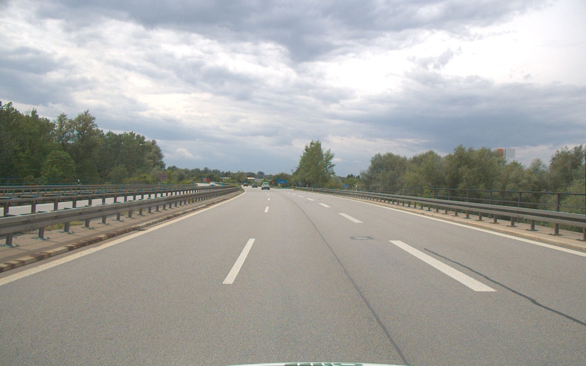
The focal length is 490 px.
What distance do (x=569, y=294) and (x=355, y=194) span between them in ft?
141

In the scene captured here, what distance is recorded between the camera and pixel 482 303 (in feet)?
20.4

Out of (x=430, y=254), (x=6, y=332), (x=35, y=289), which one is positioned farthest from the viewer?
(x=430, y=254)

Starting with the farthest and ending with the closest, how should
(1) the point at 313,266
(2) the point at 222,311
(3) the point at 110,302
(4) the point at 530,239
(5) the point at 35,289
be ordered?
(4) the point at 530,239, (1) the point at 313,266, (5) the point at 35,289, (3) the point at 110,302, (2) the point at 222,311

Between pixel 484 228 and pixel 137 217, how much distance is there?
12.5 metres

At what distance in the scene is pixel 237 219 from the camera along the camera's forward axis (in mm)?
20690

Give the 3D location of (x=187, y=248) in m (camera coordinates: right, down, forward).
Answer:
(-2.59, 1.53, 11.54)

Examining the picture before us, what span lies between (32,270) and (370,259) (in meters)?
6.22

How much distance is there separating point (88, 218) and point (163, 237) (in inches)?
80.3

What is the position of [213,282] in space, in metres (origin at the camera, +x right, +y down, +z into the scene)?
(-1.30, 1.51, 7.61)

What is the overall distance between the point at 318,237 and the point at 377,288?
6.87 m

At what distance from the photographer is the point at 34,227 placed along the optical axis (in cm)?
1020

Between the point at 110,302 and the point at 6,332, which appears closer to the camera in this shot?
the point at 6,332

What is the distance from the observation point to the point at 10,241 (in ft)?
32.8

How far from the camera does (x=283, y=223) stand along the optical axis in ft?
61.6

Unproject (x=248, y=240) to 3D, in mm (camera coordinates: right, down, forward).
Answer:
(-1308, 1535, 13085)

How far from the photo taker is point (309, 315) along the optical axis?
5804mm

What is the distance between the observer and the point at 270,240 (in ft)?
43.1

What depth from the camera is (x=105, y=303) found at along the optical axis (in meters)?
6.32

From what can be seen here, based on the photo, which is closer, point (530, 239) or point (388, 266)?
point (388, 266)

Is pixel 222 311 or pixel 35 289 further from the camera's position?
pixel 35 289

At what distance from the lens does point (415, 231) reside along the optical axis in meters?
15.5

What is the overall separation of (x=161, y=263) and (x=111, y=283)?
1.87m
